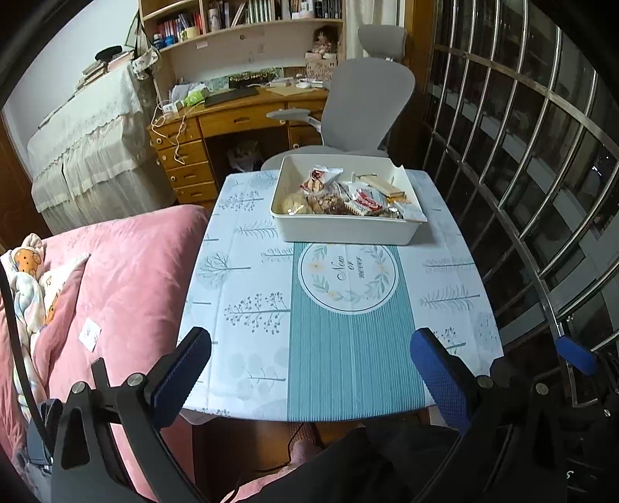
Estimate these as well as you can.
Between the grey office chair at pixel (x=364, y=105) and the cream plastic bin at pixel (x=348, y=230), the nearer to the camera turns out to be the cream plastic bin.
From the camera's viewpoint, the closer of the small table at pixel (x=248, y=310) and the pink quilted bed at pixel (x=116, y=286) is the small table.
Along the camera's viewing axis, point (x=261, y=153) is one hundred seventy centimetres out.
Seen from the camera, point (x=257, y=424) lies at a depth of eighty-four centimetres.
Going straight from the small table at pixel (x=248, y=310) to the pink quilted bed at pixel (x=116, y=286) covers fifty-seven centimetres.
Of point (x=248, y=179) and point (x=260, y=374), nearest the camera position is point (x=260, y=374).
